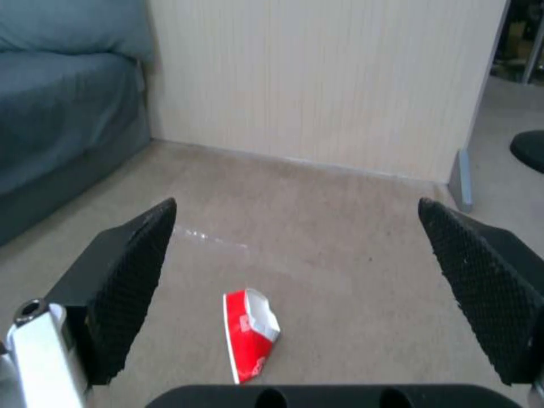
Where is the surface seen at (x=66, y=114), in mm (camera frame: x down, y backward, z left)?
(-199, -812, 611)

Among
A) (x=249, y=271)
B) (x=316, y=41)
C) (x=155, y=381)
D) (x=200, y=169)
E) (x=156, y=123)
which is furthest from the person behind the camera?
(x=156, y=123)

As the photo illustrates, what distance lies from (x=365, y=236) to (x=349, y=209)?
113 millimetres

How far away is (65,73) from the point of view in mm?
832

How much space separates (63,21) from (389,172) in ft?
3.99

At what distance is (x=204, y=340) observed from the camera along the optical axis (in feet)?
1.82

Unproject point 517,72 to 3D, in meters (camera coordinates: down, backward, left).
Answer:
(-0.838, -2.331, -2.093)

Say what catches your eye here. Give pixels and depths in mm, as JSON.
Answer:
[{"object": "carton", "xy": [249, 331], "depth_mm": 537}]

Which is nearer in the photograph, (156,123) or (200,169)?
(200,169)

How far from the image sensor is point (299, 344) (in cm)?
54.9

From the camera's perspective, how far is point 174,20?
102.3 cm

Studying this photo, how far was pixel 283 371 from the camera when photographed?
510mm

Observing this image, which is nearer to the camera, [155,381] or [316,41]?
[155,381]

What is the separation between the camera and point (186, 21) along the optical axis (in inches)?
39.78

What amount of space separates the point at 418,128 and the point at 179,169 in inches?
34.10

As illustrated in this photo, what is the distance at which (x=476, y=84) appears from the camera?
0.82 meters

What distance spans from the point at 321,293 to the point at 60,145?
0.81 m

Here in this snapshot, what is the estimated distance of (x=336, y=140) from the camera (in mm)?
1031
